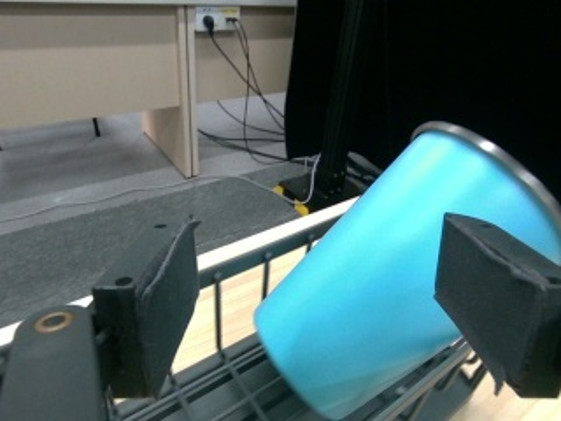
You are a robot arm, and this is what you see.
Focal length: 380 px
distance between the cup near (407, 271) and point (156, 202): 5 feet.
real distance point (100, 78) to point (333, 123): 3 feet.
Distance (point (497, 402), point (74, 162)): 6 feet.
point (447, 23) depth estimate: 3 feet.
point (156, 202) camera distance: 5 feet.
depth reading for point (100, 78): 4 feet.
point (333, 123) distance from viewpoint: 5 feet.
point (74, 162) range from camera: 5 feet.
